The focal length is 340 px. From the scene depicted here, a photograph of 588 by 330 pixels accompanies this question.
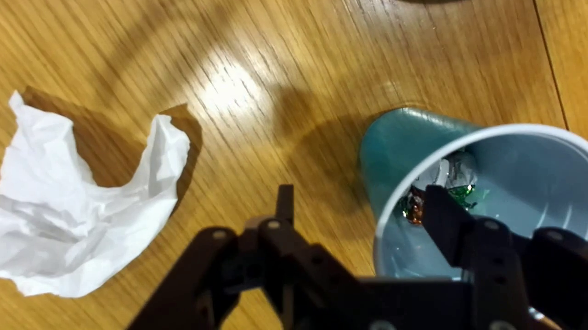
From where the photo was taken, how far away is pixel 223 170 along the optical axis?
0.259m

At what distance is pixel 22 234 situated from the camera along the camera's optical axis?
250 mm

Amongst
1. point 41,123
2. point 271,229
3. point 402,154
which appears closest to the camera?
point 271,229

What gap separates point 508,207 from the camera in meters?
0.201

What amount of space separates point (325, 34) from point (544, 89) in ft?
0.529

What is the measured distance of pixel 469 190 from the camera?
0.730 feet

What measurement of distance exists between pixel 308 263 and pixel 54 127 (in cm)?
21.3

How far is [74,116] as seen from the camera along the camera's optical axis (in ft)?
0.792

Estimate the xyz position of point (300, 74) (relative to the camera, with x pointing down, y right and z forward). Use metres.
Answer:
(-0.063, 0.003, 0.233)

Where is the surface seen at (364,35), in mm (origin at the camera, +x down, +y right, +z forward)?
(-87, 45, 224)

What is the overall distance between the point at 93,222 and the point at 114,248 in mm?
25

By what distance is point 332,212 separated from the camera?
0.274 metres

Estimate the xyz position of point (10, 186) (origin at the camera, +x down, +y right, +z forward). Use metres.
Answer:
(0.015, -0.206, 0.242)

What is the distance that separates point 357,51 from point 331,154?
7.5 centimetres

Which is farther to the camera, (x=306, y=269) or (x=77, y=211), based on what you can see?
(x=77, y=211)

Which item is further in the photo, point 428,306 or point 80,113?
point 80,113

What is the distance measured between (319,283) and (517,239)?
0.084 metres

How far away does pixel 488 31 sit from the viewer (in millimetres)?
225

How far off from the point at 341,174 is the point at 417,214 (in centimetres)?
6.3

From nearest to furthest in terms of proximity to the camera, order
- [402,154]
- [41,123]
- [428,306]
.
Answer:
[428,306] → [402,154] → [41,123]

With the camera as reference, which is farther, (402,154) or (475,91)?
(475,91)

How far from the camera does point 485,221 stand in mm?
125

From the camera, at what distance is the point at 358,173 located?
0.259 meters
